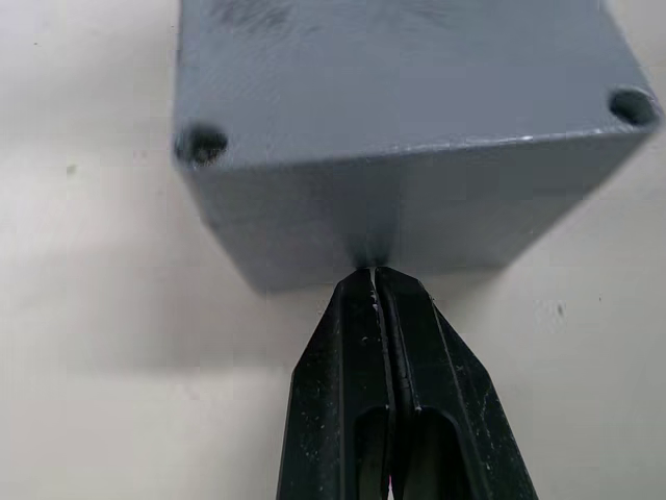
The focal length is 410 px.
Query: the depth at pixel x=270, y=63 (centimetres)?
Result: It's about 6.7 cm away.
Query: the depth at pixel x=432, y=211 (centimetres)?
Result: It's about 7.6 cm away.
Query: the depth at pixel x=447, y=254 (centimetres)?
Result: It's about 9.6 cm away.
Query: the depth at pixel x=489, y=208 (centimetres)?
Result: It's about 7.7 cm away.
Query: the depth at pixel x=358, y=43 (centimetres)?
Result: It's about 6.9 cm away.
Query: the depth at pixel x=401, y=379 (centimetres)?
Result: It's about 6.1 cm away.
